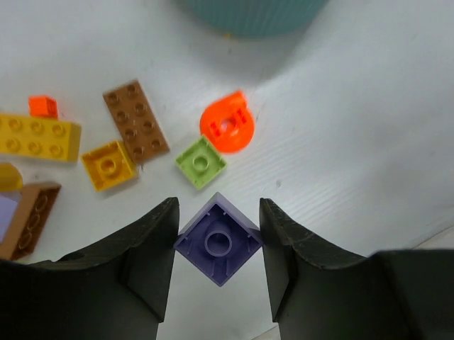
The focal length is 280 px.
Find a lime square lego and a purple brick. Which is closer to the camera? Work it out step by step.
Lime square lego: pixel (201, 162), depth ≈ 22.4 cm
Purple brick: pixel (220, 239), depth ≈ 13.6 cm
Depths: 13.6 < 22.4
Answer: purple brick
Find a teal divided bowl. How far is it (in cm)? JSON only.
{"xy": [238, 18], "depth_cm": 19.2}
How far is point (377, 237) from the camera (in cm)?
25.7
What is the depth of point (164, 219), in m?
0.11
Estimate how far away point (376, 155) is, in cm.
25.5
